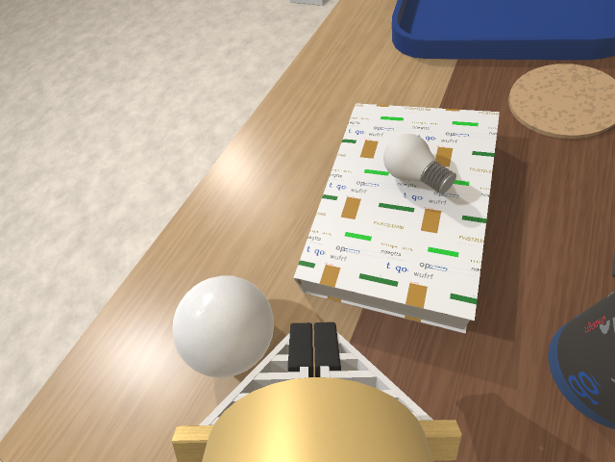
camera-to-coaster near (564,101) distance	31.0 cm.
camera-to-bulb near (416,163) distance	24.5 cm.
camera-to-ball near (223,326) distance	21.3 cm.
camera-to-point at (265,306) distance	23.6 cm.
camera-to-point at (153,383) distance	27.0 cm.
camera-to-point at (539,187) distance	28.0 cm.
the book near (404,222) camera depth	25.4 cm.
